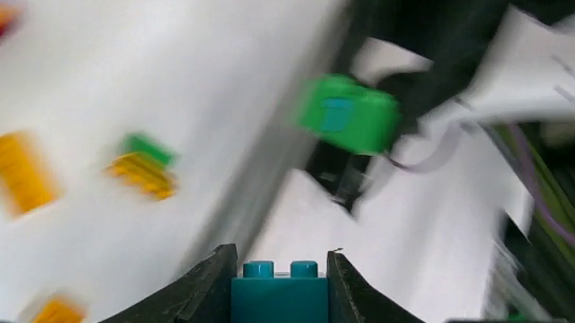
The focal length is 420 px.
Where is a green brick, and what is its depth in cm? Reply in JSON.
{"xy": [354, 118], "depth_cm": 16.0}
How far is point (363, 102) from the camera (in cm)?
15.7
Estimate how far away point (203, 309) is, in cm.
9.4
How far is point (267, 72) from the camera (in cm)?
54.8
